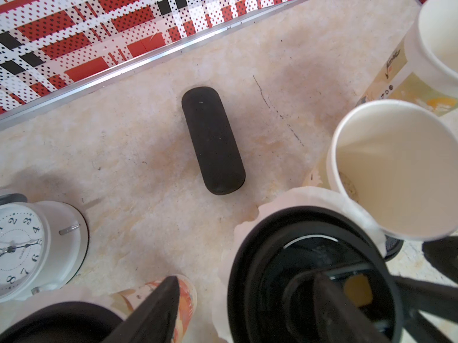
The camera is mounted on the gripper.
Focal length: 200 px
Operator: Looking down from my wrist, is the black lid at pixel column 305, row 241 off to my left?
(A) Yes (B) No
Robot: B
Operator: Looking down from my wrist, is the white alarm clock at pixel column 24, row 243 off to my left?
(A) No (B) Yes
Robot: B
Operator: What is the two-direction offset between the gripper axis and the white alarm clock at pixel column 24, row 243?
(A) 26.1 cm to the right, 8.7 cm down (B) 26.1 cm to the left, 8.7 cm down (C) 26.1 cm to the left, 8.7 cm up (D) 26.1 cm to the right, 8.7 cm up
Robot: B
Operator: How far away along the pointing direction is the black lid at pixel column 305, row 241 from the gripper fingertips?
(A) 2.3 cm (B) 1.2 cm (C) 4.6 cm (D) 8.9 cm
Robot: B
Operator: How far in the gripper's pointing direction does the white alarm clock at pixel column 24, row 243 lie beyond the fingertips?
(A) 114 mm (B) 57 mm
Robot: A
